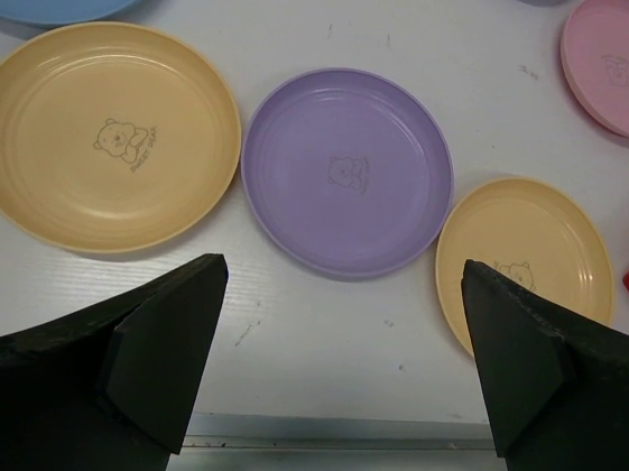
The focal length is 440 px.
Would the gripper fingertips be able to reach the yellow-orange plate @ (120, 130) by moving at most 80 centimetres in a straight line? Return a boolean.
True
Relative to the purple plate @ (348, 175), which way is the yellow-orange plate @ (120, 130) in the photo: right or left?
left
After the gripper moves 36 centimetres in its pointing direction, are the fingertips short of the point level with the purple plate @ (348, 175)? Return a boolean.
False
